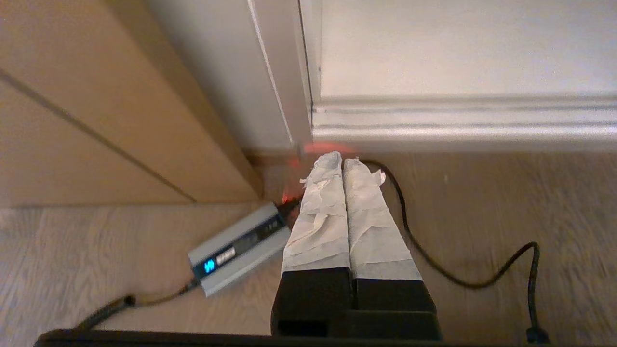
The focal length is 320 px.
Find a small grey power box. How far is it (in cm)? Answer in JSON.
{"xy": [228, 256], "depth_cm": 66.6}
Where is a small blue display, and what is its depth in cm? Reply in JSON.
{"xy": [208, 265], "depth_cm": 66.2}
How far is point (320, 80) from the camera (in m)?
0.759
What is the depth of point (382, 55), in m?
0.789
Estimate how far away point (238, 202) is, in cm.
76.0
